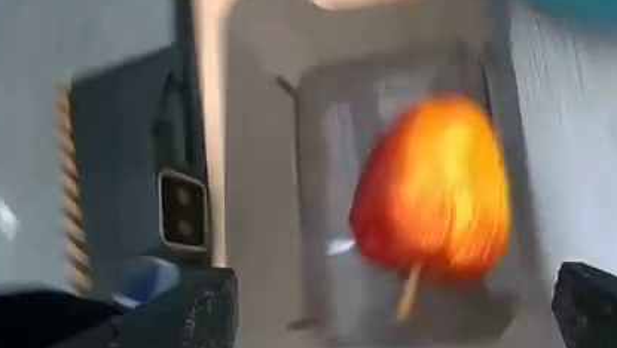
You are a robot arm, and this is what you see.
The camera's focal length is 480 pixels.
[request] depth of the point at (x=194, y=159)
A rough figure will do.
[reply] 0.31 m.
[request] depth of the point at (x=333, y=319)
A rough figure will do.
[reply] 0.27 m.
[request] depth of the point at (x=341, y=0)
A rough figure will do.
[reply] 0.31 m.
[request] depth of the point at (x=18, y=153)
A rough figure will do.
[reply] 1.33 m.
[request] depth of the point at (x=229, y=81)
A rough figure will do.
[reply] 0.32 m.
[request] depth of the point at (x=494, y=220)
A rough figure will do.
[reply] 0.20 m.
